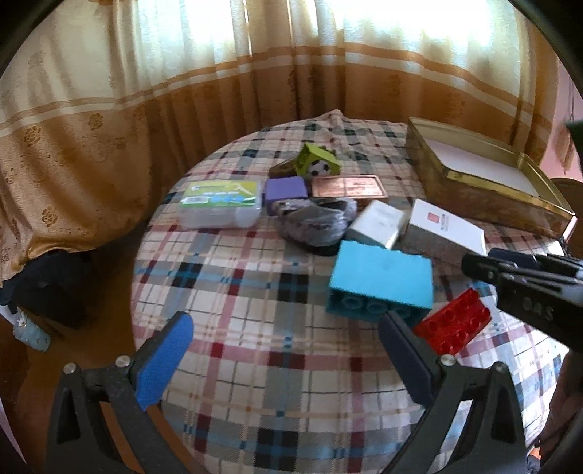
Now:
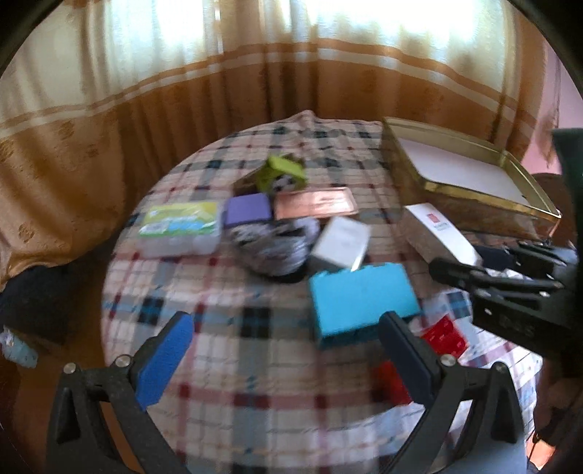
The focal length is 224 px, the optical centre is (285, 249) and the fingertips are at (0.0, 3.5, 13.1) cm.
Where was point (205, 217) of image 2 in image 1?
[246, 193]
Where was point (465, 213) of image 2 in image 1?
[484, 203]
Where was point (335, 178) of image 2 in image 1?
[365, 170]
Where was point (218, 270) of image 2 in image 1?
[257, 241]
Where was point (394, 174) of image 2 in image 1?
[418, 170]
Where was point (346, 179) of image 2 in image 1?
[374, 171]
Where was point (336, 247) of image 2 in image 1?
[372, 225]
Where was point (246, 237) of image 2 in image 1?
[289, 207]
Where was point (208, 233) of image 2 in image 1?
[250, 206]
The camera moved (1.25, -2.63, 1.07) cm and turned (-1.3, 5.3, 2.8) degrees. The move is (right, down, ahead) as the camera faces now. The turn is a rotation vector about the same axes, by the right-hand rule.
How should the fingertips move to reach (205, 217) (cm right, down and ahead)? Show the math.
Match in image 1: (246, 193)
Lens distortion: small
Corrected for the turn = (246, 193) rotated by (1.3, -5.3, -2.8) degrees = (221, 189)
Disparity in y = 189 - 217 = -28 px
Pixels from centre = 189 - 249 = -60 px
Depth = (focal length · move down - pixels from centre · move ahead) / disparity = (224 · (-2.63) - (-60) · 1.07) / (-28) = (-589.12 - (-64.2)) / (-28) = -524.92 / (-28) = 18.7 cm
Right of the camera ≈ -7.1 cm
Down from the camera ≈ -2.8 cm
From the fingertips = (right, down, depth) - fingertips = (-7.1, -2.8, 18.7) - (0.0, 3.5, 13.1) = (-7.1, -6.3, 5.6) cm
Would the fingertips close on that exact spot? no
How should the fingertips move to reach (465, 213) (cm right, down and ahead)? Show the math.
Match in image 1: (484, 203)
Lens distortion: too large to triangulate
Depth by eye ≈ 17.4 cm
Right of the camera ≈ 18.7 cm
Down from the camera ≈ -3.7 cm
From the fingertips = (right, down, depth) - fingertips = (18.7, -3.7, 17.4) - (0.0, 3.5, 13.1) = (18.7, -7.2, 4.3) cm
Would the fingertips close on that exact spot? no
